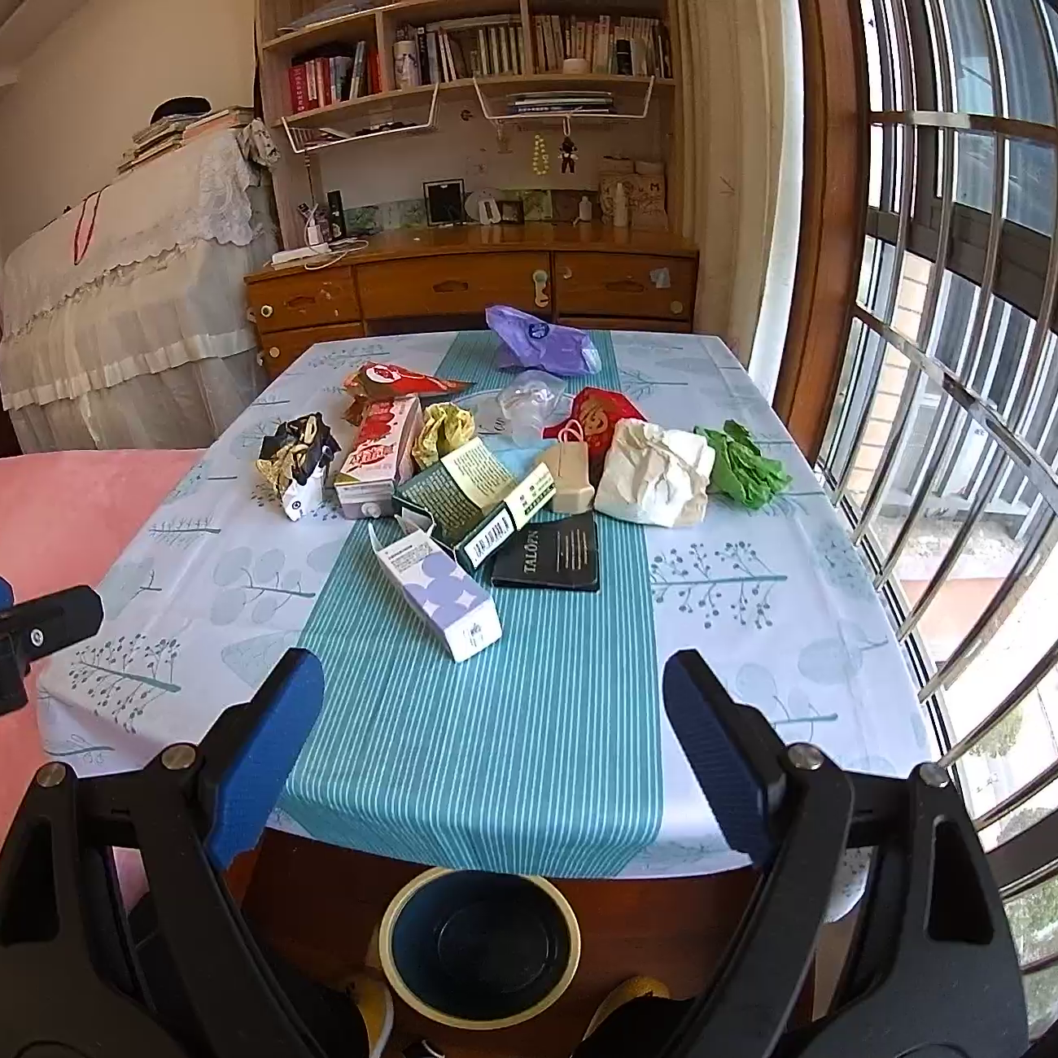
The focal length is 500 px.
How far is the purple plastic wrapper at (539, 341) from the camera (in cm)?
58.9
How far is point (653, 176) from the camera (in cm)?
121.5
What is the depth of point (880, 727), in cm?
22.3
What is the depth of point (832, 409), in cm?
86.9
